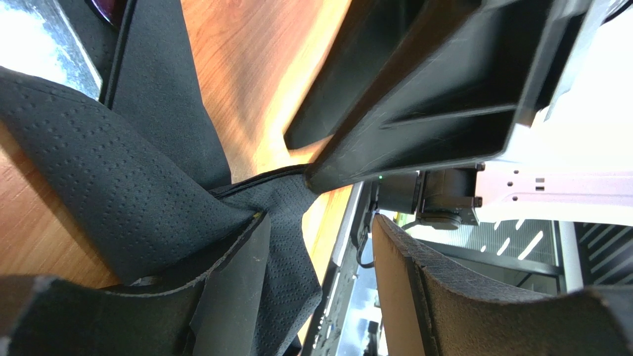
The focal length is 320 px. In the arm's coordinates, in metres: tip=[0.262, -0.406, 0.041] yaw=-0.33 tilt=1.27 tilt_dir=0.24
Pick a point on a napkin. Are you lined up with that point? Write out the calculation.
Napkin: pixel (111, 178)
Where the gripper would land, going straight down: (255, 210)
Offset right in the picture ≈ -0.074 m
Offset up in the picture ≈ 0.041 m
Picture right, in the arm's axes = (cos(yaw), sin(yaw)) = (cos(-0.33), sin(-0.33)) = (0.946, -0.324)
Picture up, in the arm's axes = (-sin(yaw), cos(yaw)) = (0.324, 0.946)
Move = offset right × picture right + offset up × picture up = -0.074 × (0.946, -0.324) + 0.041 × (0.324, 0.946) = (-0.057, 0.063) m
Goal = tip + move = (0.262, -0.406) + (-0.057, 0.063) = (0.205, -0.343) m
Length of the move = √((-0.057)² + 0.063²) = 0.085 m
Lined up (within 0.02 m)? 0.085 ≥ 0.02, so no
